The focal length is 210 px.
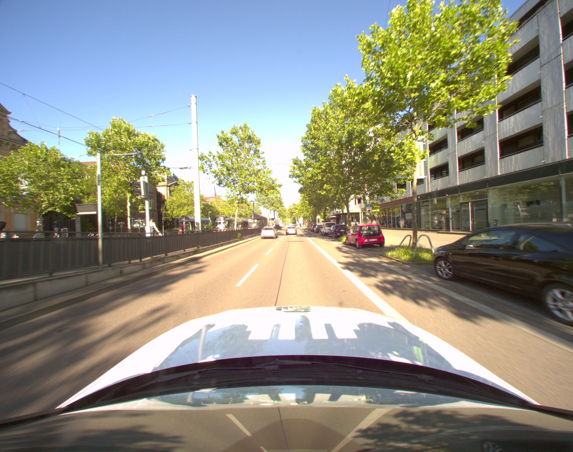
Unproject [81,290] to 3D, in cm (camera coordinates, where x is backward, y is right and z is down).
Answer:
(-481, -468, 145)

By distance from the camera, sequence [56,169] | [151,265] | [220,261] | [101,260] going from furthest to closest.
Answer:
[56,169], [220,261], [151,265], [101,260]

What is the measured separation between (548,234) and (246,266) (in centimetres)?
749

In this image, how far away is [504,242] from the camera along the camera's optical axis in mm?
4126

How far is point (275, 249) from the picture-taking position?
1313cm

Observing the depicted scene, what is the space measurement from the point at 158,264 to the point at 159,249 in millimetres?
640

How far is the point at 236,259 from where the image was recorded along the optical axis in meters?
9.60

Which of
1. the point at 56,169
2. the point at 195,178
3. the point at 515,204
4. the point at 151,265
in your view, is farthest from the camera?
the point at 56,169

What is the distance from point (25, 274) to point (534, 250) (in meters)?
9.10

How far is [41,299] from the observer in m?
4.18

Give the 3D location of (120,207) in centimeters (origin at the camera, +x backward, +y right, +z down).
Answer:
(-3353, -2657, -260)

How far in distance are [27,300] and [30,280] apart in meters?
0.38

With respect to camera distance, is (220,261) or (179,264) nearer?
(179,264)

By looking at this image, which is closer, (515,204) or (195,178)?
(195,178)

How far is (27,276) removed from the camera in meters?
4.11

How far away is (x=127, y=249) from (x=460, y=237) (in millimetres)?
9194

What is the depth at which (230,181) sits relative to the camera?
73.0 feet

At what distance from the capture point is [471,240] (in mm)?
5372

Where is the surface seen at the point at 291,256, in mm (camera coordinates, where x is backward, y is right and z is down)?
(-10270, 50, 1499)

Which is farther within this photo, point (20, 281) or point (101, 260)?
point (101, 260)

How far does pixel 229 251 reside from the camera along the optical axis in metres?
12.5

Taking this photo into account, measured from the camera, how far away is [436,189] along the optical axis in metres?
20.3

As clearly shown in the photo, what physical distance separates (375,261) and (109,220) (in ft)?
199
